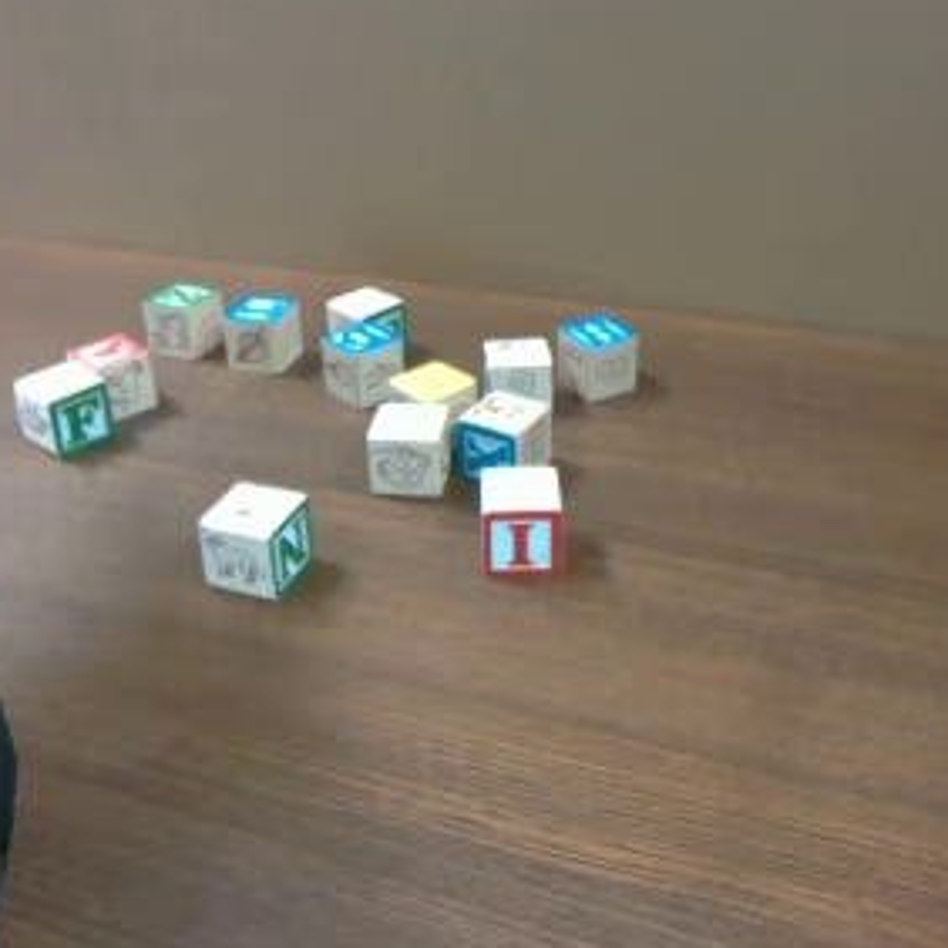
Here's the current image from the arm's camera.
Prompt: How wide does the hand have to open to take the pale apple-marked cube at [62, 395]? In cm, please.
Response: Best guess: 4.0 cm.

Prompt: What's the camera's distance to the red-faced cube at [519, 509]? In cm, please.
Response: The red-faced cube at [519, 509] sits about 40.2 cm away.

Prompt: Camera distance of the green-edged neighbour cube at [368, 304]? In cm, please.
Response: The green-edged neighbour cube at [368, 304] sits about 57.0 cm away.

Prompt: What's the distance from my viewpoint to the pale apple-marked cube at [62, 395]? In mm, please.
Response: It's 488 mm away.

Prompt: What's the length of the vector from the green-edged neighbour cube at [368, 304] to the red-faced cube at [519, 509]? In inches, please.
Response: Around 8.1 in.

